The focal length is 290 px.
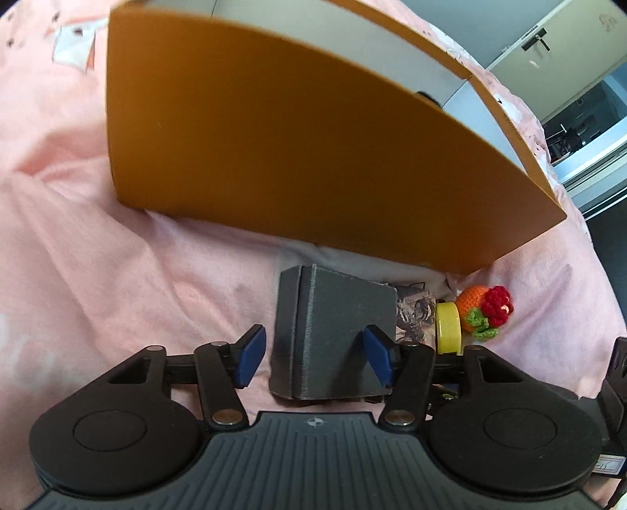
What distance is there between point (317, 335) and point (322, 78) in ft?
0.368

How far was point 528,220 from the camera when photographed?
169 millimetres

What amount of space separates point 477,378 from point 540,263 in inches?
8.96

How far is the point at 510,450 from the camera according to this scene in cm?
3.9

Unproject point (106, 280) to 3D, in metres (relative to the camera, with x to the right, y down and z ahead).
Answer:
(-0.093, 0.008, 0.106)

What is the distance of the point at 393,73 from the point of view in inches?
10.78

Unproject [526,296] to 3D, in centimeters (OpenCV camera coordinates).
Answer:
(19.7, 3.2, 21.8)

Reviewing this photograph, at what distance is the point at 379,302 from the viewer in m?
0.166

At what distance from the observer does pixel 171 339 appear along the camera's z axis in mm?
122

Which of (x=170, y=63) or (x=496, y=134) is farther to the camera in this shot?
(x=496, y=134)

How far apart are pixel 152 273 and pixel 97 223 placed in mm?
38

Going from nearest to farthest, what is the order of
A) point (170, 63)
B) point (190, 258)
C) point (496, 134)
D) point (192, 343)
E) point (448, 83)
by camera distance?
1. point (170, 63)
2. point (192, 343)
3. point (190, 258)
4. point (496, 134)
5. point (448, 83)

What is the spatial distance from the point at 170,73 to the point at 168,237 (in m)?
0.093

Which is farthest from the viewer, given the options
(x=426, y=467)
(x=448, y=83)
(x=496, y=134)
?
(x=448, y=83)

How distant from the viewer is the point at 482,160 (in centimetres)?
12.2

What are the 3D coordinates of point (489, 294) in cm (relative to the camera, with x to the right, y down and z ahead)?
(15.0, 2.8, 21.8)

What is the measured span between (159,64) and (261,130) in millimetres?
51

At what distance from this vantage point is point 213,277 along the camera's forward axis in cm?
15.2

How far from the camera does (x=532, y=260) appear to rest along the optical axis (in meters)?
0.223

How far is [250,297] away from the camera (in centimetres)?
15.7

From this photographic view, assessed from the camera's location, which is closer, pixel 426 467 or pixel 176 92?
pixel 426 467

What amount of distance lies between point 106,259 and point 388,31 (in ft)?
1.039
